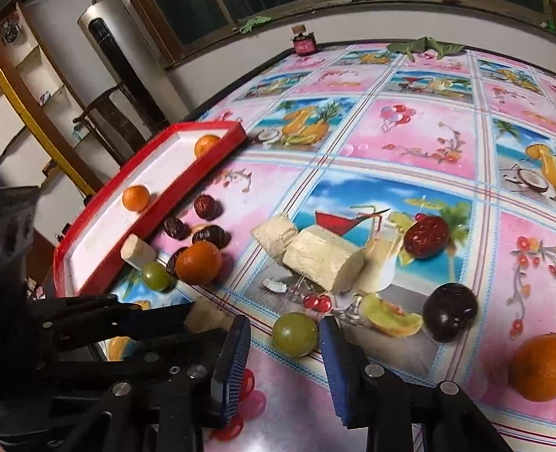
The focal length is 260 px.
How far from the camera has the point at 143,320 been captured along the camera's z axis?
0.13m

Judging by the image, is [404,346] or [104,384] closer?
[104,384]

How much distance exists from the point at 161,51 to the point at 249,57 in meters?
0.85

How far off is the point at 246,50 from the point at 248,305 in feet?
5.64

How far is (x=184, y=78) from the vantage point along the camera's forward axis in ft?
5.79

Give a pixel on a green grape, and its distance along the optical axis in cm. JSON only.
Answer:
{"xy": [294, 333], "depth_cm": 11.6}

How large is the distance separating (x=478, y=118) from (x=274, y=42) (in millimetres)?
1467

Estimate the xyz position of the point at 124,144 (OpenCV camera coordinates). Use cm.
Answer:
(-104.4, -58.5, 147.4)

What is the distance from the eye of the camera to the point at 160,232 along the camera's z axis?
249 millimetres

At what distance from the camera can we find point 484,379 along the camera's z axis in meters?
0.08

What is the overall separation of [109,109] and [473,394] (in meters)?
1.95

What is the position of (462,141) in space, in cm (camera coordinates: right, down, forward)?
(17.0, -8.5, 18.6)

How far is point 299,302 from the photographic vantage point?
146 millimetres

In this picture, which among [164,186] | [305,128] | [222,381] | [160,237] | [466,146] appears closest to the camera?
[222,381]

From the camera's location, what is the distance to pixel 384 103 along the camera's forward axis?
0.27m

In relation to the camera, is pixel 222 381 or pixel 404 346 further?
pixel 404 346

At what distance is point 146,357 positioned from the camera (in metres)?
0.10

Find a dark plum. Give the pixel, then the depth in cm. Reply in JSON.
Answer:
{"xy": [450, 312], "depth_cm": 9.2}

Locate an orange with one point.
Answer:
(544, 372)

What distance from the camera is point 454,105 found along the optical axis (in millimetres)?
226
